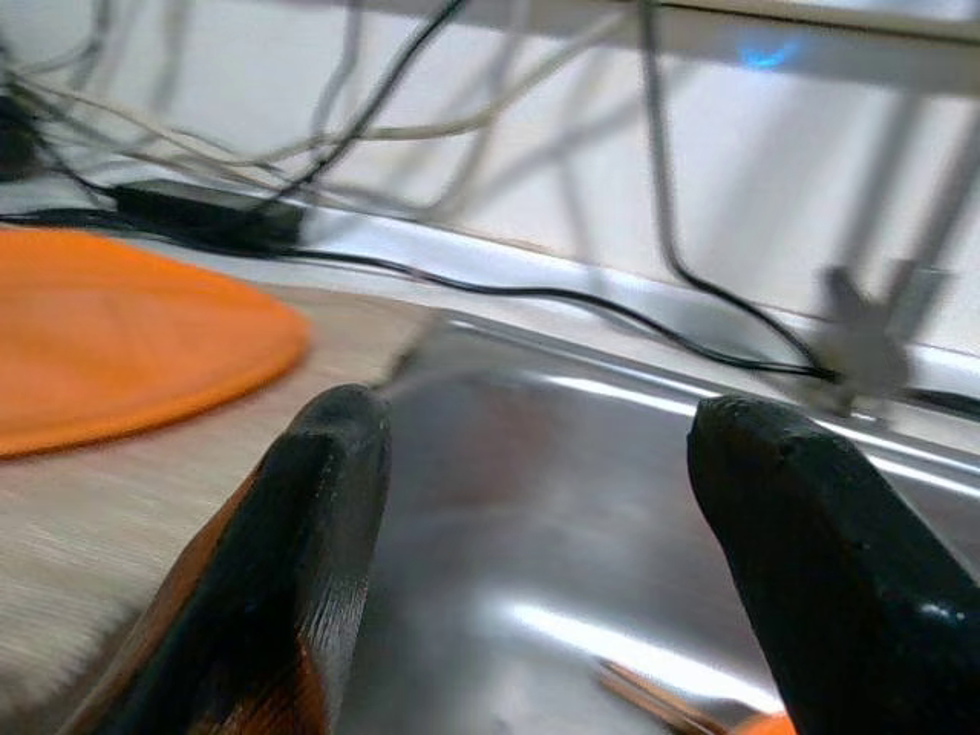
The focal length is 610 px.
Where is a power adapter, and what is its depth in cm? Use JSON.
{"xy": [216, 215], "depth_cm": 44.4}
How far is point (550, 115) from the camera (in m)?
0.41
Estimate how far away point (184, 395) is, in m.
0.23
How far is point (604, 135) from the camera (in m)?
0.41
